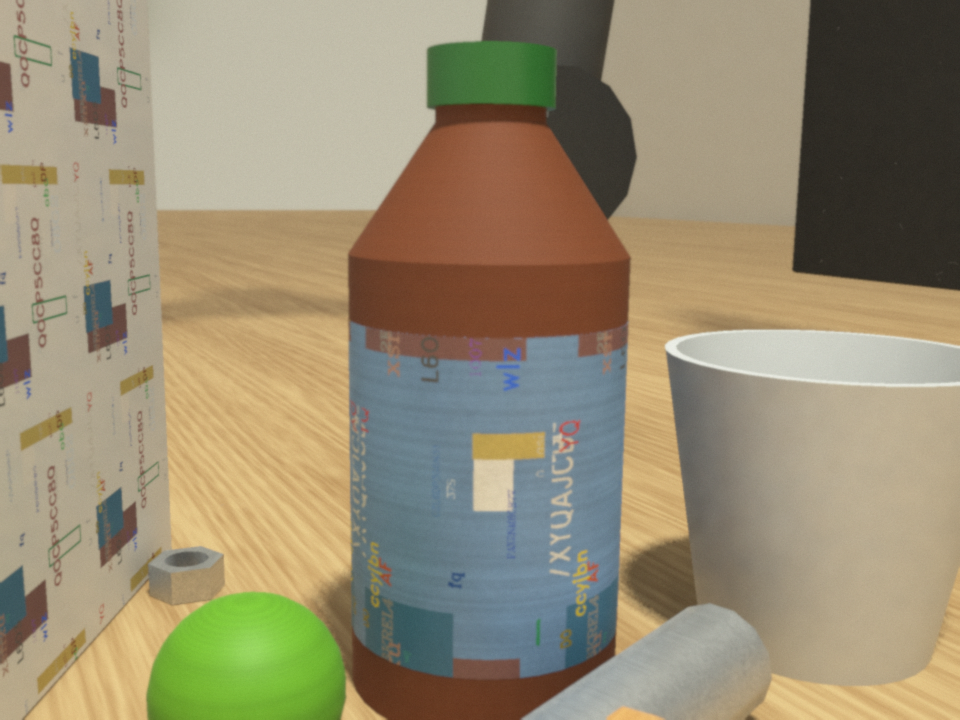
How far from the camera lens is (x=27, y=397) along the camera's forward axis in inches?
8.91

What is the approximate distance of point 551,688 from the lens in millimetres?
223

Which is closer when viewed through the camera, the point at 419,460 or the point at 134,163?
the point at 419,460

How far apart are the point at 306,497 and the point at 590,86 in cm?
21.6

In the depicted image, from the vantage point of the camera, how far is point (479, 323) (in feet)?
0.671

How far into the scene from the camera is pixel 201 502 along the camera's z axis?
15.10 inches

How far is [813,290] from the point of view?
1225mm

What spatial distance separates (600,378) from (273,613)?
0.278 ft

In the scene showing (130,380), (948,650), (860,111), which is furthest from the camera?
(860,111)

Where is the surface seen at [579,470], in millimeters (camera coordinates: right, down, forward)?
(22, 24, 217)

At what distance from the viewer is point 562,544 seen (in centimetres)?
21.7

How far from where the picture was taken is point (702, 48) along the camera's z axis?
3740mm

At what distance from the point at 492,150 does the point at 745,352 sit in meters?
0.126

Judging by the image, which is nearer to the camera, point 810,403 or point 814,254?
point 810,403

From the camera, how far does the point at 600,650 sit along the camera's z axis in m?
0.232

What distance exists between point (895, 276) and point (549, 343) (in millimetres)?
301

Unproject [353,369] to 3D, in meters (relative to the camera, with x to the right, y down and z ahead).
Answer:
(-0.029, 0.002, 0.227)
